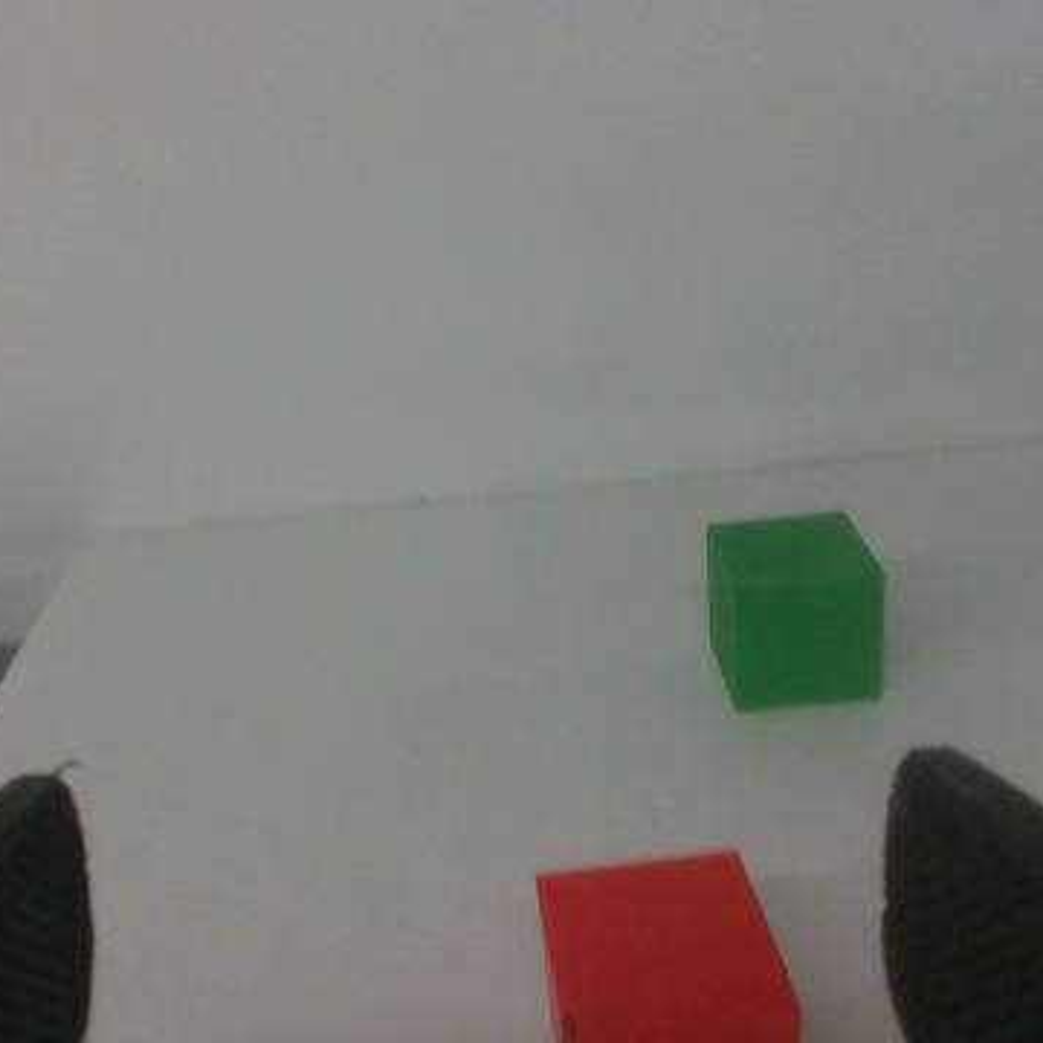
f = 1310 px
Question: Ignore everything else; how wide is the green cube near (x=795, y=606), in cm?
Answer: About 6.0 centimeters, judging by the image.

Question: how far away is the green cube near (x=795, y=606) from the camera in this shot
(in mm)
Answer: 450 millimeters or so.

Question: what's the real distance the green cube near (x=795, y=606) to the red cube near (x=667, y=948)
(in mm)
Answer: The distance is about 177 millimeters.

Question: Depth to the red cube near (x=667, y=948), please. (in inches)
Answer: The camera is 11.9 inches from the red cube near (x=667, y=948).

